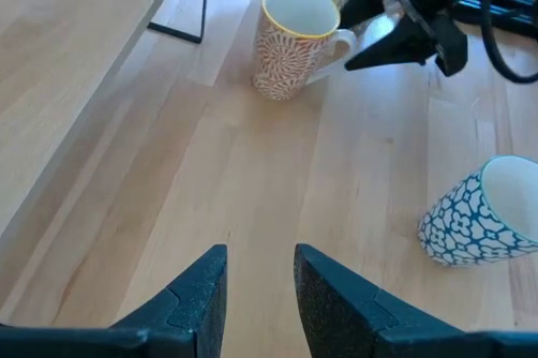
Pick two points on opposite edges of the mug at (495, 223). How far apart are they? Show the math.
Real size ≈ 8.2 cm
Edges: (481, 168), (504, 258)
Size in the image = √((504 − 481)² + (258 − 168)²) = 93 px
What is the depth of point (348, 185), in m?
0.399
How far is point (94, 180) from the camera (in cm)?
36.1
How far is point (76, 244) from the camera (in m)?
0.330
